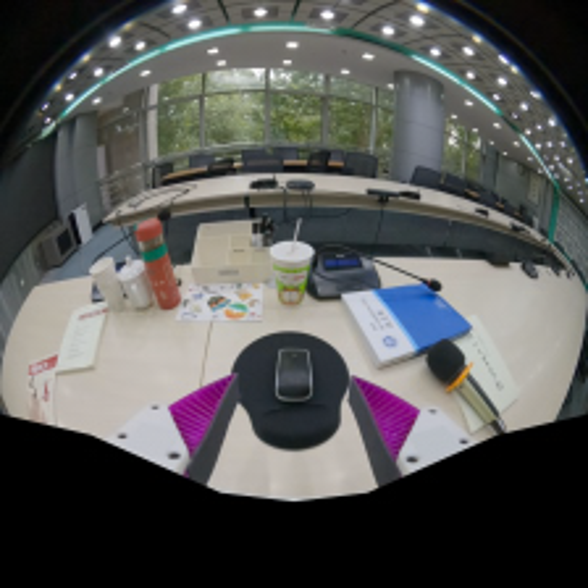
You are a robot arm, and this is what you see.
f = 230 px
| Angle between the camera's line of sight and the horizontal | 38 deg |
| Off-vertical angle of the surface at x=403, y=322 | 89 deg |
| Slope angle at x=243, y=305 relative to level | 1 deg |
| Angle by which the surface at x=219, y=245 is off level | 29 deg |
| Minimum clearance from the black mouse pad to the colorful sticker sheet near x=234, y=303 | 67 millimetres |
